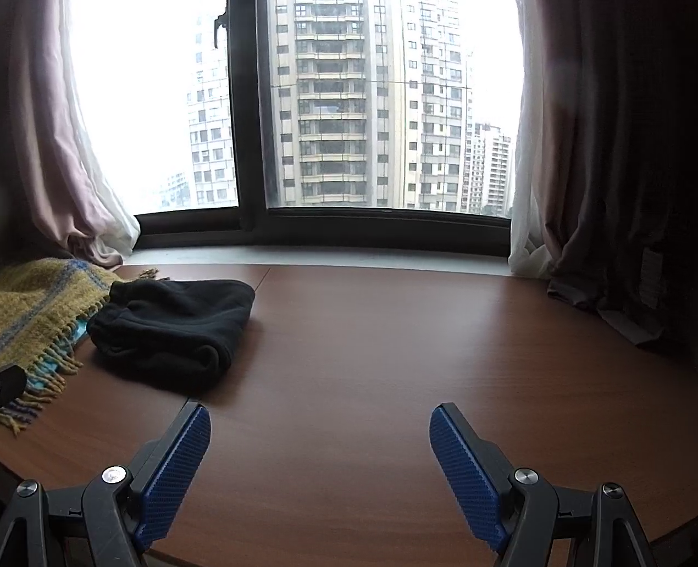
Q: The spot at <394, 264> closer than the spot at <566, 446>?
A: no
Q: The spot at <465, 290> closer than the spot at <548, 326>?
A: no
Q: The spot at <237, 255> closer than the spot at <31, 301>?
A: no
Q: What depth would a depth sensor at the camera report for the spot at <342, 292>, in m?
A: 0.657 m
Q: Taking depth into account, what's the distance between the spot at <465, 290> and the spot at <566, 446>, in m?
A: 0.403 m
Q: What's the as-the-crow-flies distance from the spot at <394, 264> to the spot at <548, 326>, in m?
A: 0.373 m
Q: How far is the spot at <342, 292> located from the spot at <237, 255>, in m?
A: 0.338 m
